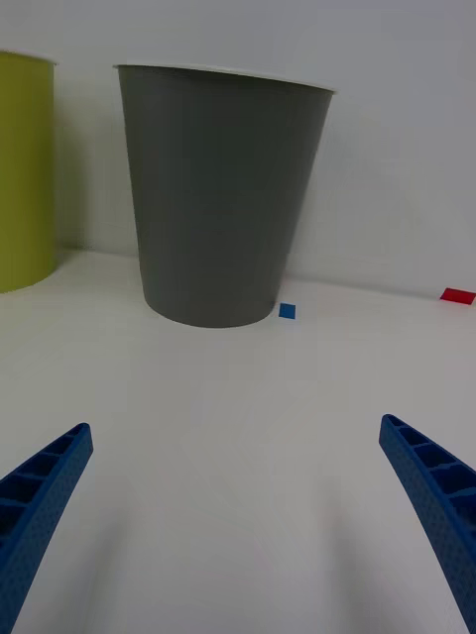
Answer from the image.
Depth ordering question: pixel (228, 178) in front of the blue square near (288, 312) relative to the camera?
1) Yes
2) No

1)

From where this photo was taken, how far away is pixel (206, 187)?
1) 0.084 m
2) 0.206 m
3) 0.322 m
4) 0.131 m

3)

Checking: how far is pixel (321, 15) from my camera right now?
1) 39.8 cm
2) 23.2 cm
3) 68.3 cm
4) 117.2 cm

1)

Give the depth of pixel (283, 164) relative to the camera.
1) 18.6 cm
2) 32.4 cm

2)

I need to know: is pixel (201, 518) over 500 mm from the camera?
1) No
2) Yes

1)

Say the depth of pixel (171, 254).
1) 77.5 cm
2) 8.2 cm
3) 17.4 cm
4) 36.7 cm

4)

